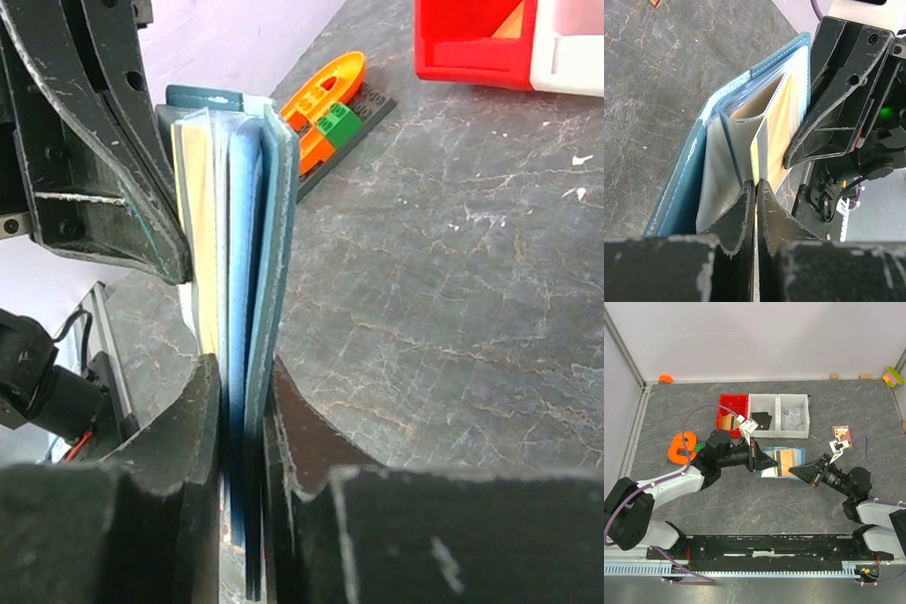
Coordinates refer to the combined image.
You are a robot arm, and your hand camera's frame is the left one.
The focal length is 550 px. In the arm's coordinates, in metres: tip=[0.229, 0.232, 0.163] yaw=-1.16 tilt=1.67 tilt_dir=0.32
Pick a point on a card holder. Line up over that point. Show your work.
Card holder: at (262, 214)
Where the gripper would land: (497, 541)
Offset right in the image ≈ 0.046 m, after correcting for the viewing angle (in raw pixels, the point is left of the landing spot)
Offset up in the image ≈ -0.023 m, after correcting for the viewing angle (in raw pixels, the point is above the landing spot)
Image right, in the arm's axes = (cos(yaw), sin(yaw)) = (cos(-1.16), sin(-1.16)) = (0.399, -0.917)
Image up, in the arm's axes = (-sin(yaw), cos(yaw)) = (0.917, 0.399)
Move = offset right × image right + offset up × image up = 0.046 × (0.399, -0.917) + (-0.023) × (0.917, 0.399) = (-0.003, -0.051) m
Target = tip + move = (0.229, 0.232) + (-0.003, -0.051) = (0.226, 0.181) m
Length of the move = √((-0.003)² + (-0.051)²) = 0.051 m
Lined up before moving (within 0.02 m)? 0.051 ≥ 0.02, so no
